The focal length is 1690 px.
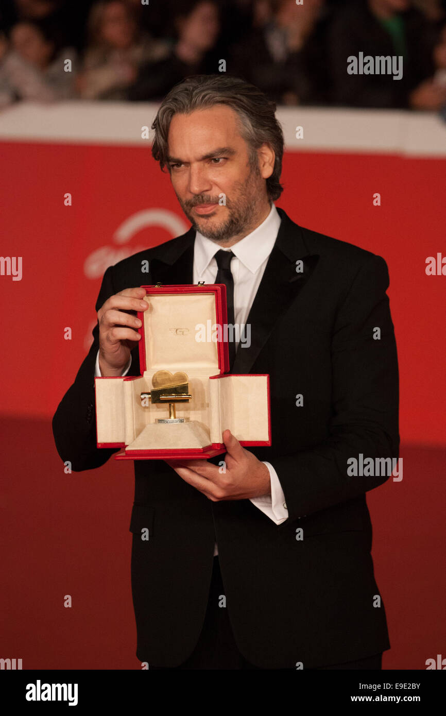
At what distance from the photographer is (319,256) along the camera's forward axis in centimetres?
402

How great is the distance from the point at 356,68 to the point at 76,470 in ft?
12.7

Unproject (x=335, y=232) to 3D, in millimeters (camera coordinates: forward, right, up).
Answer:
(6762, 448, 502)

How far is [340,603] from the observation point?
382 cm

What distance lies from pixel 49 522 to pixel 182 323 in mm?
3256

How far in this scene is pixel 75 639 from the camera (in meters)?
6.47

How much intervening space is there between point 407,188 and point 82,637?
216 centimetres

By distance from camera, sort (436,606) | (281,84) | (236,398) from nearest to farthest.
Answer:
(236,398) → (436,606) → (281,84)

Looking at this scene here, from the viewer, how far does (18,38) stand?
25.7 feet

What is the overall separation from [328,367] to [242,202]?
46 centimetres

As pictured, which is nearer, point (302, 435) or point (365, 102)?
point (302, 435)

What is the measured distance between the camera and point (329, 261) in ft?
13.2

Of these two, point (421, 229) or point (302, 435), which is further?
point (421, 229)

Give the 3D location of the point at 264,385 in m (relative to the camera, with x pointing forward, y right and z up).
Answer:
(3.53, 0.09, -0.06)

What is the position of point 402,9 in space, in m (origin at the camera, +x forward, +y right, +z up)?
(7.67, 0.82, 1.58)

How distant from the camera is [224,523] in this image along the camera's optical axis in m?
3.80

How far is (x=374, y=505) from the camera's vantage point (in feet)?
22.3

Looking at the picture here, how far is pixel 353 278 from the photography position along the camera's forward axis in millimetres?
3975

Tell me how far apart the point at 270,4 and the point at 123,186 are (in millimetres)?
1368

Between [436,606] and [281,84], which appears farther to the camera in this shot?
[281,84]

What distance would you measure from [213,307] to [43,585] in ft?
10.7

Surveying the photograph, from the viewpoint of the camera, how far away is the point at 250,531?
3807 mm

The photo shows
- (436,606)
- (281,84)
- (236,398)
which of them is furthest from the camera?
(281,84)
